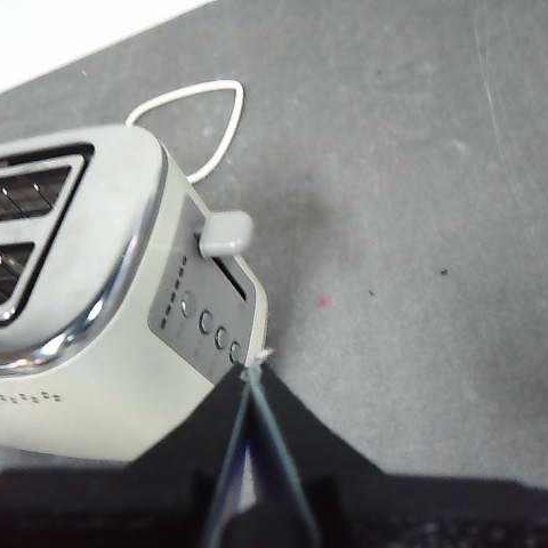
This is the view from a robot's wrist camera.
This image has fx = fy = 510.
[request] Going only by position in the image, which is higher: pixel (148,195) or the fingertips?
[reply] pixel (148,195)
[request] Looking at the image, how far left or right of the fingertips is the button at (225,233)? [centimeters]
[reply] left 1.8
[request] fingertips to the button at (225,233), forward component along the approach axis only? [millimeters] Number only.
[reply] 157
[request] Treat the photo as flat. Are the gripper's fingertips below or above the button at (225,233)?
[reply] below
